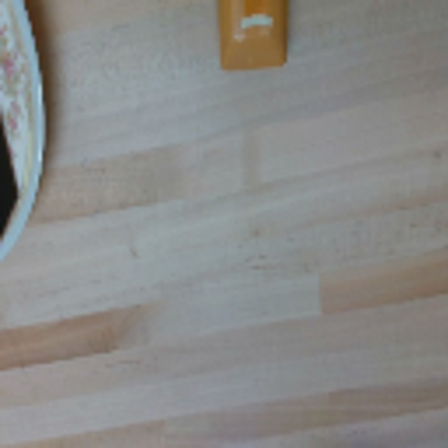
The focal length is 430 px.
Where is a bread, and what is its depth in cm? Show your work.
Position in the image: (253, 33)
Opposite edges: (222, 35), (285, 35)
Apparent size = 285 - 222 = 63 px
Real size: about 4.3 cm
Distance from the camera = focal length * real size / apparent size = 430 * 4.3 / 63 = 29.3 cm
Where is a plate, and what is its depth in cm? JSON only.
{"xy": [15, 141], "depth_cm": 33.2}
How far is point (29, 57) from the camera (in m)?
0.311
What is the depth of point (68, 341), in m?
0.412
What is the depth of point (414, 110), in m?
0.336
